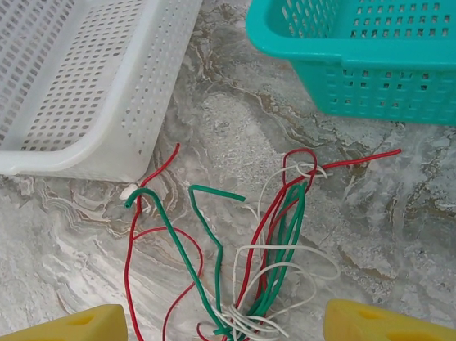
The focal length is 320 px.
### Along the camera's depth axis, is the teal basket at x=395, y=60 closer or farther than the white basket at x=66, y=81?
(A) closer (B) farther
(A) closer

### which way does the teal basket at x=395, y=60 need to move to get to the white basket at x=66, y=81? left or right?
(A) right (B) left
(B) left

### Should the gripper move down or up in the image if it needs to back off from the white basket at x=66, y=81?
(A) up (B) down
(B) down

